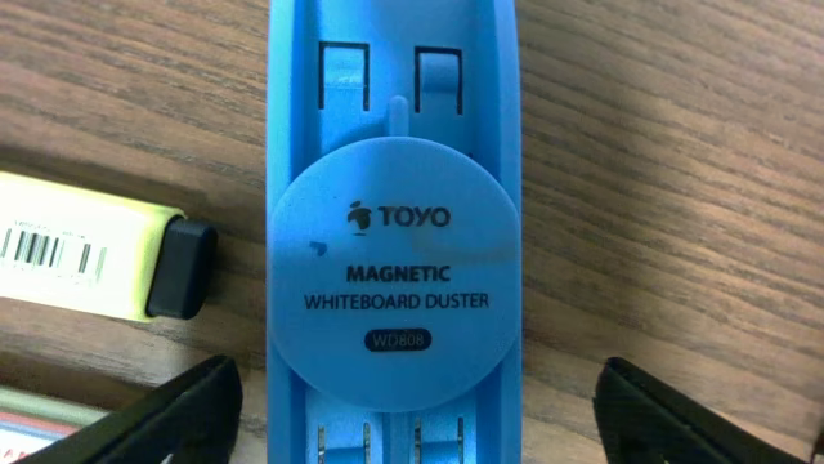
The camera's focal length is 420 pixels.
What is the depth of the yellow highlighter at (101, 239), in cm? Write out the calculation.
Physical span ≈ 2.5 cm
Edges: (89, 311), (110, 195)
Span in the image = √((110 − 89)² + (311 − 195)²) = 118 px
Distance from the camera = focal length × physical span / span in the image = 420 × 2.5 / 118 = 8.9 cm
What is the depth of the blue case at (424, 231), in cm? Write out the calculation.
Physical span ≈ 4.7 cm
Edges: (268, 231), (519, 231)
Span in the image = 519 − 268 = 251 px
Distance from the camera = focal length × physical span / span in the image = 420 × 4.7 / 251 = 7.9 cm
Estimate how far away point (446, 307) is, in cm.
7.9
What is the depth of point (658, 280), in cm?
11.8
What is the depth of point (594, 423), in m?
0.115
